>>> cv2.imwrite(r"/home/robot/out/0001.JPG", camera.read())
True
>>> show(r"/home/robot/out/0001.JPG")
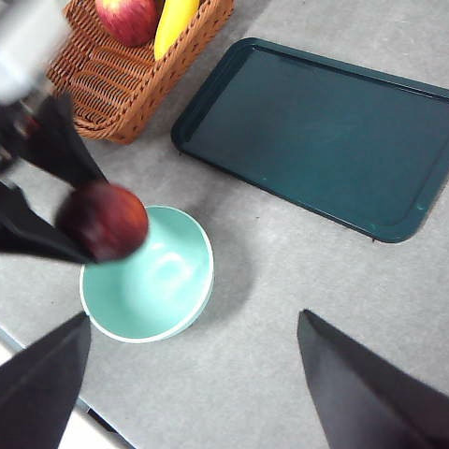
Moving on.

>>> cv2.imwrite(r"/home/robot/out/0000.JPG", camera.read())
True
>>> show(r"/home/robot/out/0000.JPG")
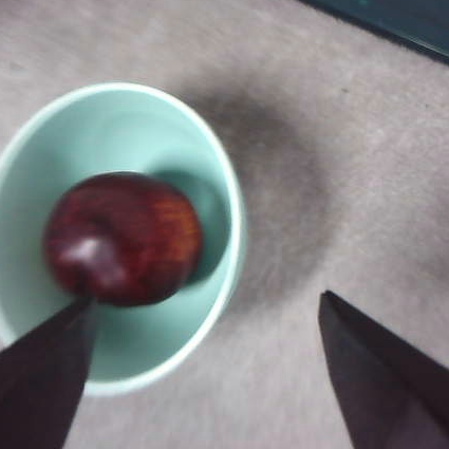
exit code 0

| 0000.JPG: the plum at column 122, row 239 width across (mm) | 64 |
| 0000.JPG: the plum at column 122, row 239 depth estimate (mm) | 183 |
